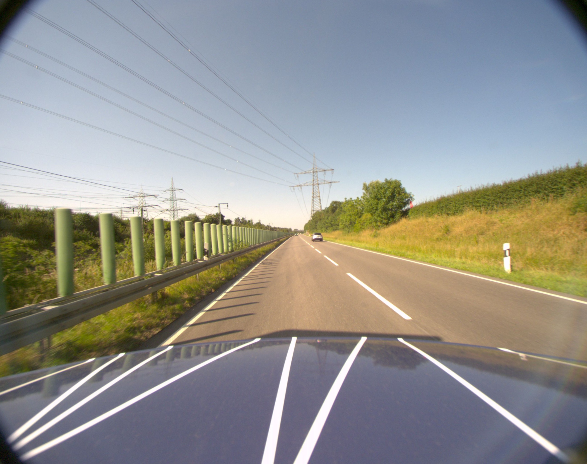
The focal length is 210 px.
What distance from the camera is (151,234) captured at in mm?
4676

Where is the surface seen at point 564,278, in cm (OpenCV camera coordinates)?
(823, 134, 629)

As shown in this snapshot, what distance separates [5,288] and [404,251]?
17.6 metres

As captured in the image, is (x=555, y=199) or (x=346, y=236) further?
(x=346, y=236)

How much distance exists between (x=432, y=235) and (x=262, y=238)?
14.2 meters

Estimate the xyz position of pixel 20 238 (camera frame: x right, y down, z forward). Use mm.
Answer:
(-33113, 446, 24896)

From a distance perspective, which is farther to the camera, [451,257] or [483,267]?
[451,257]

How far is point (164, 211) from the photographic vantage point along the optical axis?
3427cm

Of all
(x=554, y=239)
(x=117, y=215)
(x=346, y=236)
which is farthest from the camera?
(x=117, y=215)

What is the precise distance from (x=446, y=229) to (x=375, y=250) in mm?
5026

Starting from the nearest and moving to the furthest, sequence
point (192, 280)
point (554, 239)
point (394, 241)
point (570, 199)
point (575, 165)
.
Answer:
1. point (192, 280)
2. point (554, 239)
3. point (570, 199)
4. point (575, 165)
5. point (394, 241)

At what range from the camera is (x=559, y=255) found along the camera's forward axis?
6.90 meters

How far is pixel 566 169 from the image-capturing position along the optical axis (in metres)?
11.2

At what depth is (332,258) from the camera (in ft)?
40.2

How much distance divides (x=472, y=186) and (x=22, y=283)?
24.5 m

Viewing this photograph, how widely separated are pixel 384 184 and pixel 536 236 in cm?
1949

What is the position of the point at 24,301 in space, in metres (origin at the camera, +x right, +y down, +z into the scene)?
(-5.95, 1.48, 4.54)

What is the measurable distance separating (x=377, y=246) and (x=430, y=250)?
740 centimetres

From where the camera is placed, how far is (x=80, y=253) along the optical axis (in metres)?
6.04

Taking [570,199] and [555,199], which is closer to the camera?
[570,199]

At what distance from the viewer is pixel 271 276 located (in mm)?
8008

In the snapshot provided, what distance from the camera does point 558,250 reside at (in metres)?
7.57

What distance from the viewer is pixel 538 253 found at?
732 centimetres
